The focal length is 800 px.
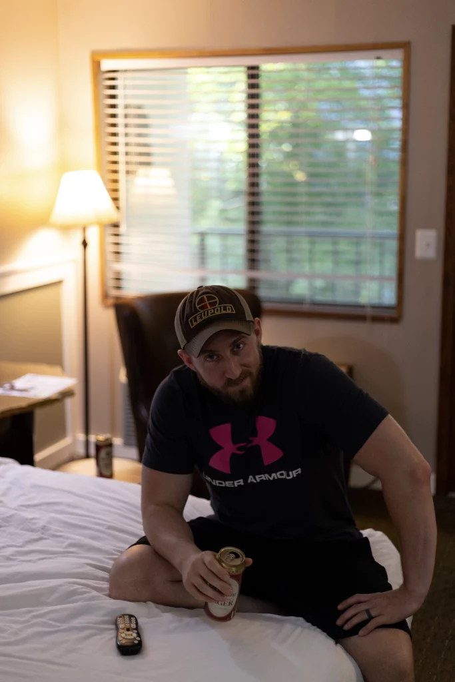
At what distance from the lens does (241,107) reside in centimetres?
361

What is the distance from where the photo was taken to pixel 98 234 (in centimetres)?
396

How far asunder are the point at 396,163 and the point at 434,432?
1.20 meters

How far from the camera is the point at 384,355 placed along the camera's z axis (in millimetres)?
3576

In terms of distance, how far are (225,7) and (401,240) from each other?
4.22ft

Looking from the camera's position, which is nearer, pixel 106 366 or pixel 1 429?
pixel 1 429

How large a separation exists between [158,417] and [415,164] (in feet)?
6.57

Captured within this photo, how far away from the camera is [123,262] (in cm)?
400

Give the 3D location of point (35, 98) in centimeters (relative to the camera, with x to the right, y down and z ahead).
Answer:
(-87, -110, 362)

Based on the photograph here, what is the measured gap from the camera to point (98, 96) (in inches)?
150

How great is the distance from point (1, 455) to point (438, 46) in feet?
7.66

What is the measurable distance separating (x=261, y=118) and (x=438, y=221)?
0.92 meters

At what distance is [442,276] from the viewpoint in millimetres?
3404

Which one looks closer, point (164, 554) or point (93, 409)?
point (164, 554)

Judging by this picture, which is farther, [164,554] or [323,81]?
[323,81]

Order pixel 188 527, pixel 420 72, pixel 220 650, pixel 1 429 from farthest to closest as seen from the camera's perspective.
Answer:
pixel 420 72, pixel 1 429, pixel 188 527, pixel 220 650

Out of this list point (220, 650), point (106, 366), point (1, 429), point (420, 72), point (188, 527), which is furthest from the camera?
point (106, 366)

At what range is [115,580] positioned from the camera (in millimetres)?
1771

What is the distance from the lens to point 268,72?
11.6 feet

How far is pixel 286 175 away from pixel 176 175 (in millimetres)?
551

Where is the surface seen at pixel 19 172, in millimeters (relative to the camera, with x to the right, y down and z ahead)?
(-911, -740, 3486)

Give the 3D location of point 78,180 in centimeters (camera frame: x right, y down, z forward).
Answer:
(-64, -69, 345)

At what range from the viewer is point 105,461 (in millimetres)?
3279
